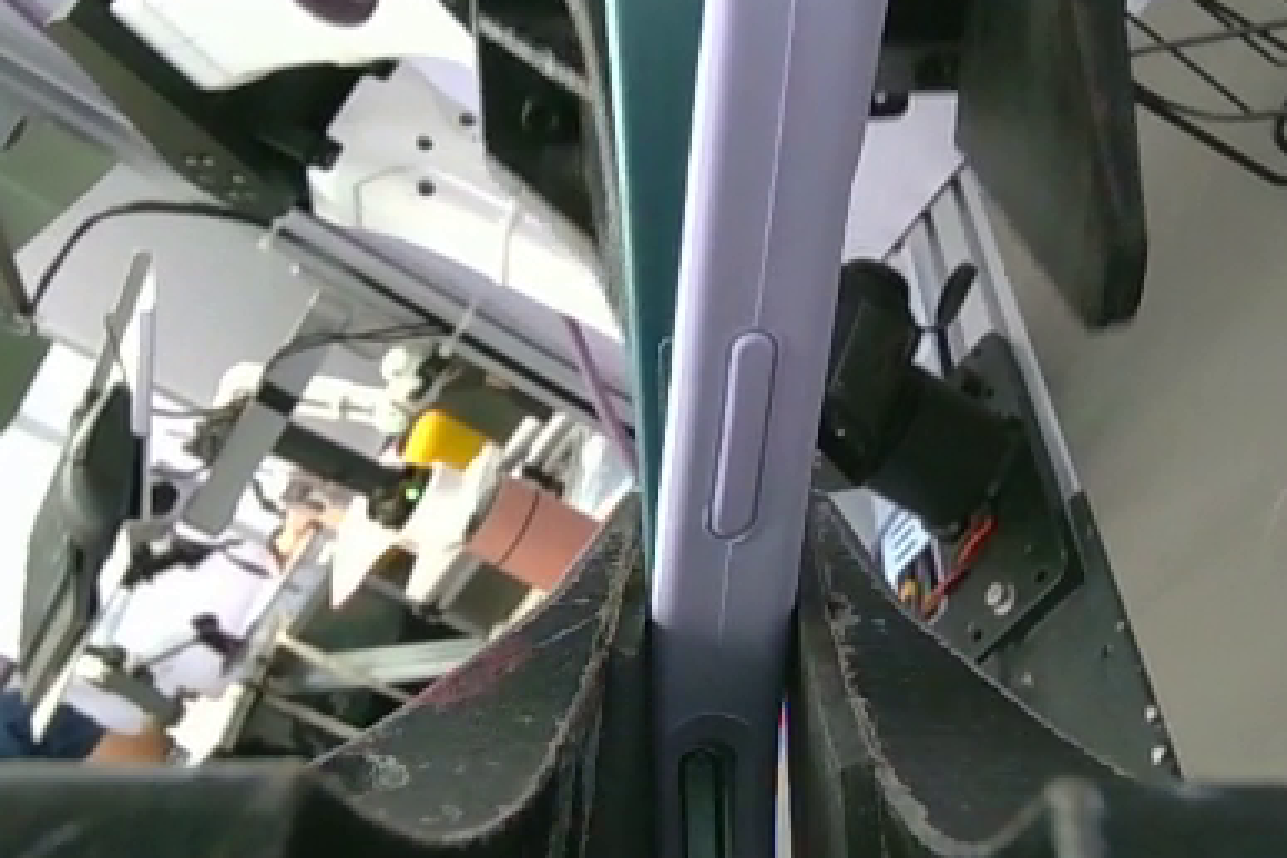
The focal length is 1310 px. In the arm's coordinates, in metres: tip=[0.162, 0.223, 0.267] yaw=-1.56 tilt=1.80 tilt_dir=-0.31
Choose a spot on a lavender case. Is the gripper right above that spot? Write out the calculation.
Lavender case: at (783, 197)
Where the gripper would land: below the picture
Gap right in the picture ~ 0.046 m
Gap up in the picture ~ -0.036 m (measured in the arm's xy plane; from this camera angle, the point appears above the landing spot)
Picture right, in the arm's axes = (cos(yaw), sin(yaw)) = (cos(-1.56), sin(-1.56)) = (0.011, -1.000)
Picture up, in the arm's axes = (-sin(yaw), cos(yaw)) = (1.000, 0.011)
Move = gap right * picture right + gap up * picture up = 0.046 * (0.011, -1.000) + (-0.036) * (1.000, 0.011) = (-0.035, -0.046) m
Goal = tip + move = (0.162, 0.223) + (-0.035, -0.046) = (0.127, 0.177) m
Length of the move = sqrt((-0.035)**2 + (-0.046)**2) = 0.058 m
Lined up (within 0.02 m)? 0.058 >= 0.02, so no
